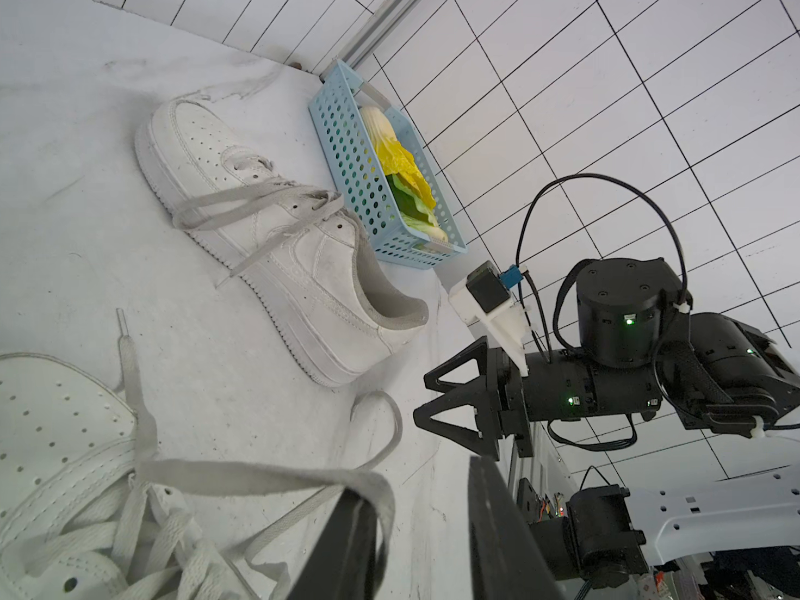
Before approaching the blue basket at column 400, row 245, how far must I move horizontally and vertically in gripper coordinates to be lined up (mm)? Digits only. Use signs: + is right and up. (-1, -100)
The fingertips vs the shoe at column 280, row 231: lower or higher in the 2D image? lower
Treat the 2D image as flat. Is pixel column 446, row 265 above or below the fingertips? above
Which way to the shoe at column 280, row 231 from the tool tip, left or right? left
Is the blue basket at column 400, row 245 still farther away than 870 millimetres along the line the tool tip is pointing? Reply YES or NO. NO
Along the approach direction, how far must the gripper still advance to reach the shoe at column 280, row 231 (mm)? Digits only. 207
